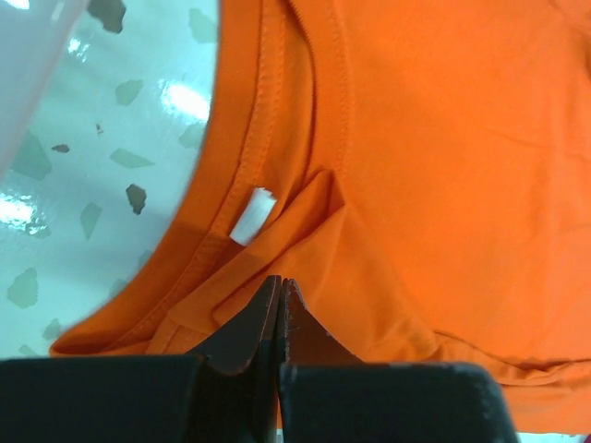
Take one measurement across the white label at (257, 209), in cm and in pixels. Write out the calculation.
Actual size: about 2.6 cm
Edges: (239, 243), (268, 191)
Size in the image = sqrt((268 - 239)^2 + (243 - 191)^2) = 60 px
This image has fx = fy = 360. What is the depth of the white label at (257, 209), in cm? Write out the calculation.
Distance = focal length * actual size / size in the image = 360 * 2.6 / 60 = 15.6 cm
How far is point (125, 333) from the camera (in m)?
0.157
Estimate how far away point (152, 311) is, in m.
0.159
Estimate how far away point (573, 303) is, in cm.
34.7
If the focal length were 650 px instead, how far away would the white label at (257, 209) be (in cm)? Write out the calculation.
Distance = focal length * actual size / size in the image = 650 * 2.6 / 60 = 28.2 cm
